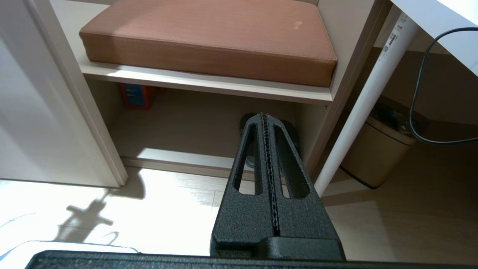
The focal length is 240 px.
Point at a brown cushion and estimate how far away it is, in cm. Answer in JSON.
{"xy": [258, 39], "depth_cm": 66.0}
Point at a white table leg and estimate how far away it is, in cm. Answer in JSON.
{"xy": [405, 28], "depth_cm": 43.2}
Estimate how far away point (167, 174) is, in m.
0.953
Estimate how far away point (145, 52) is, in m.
0.662
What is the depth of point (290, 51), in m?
0.636
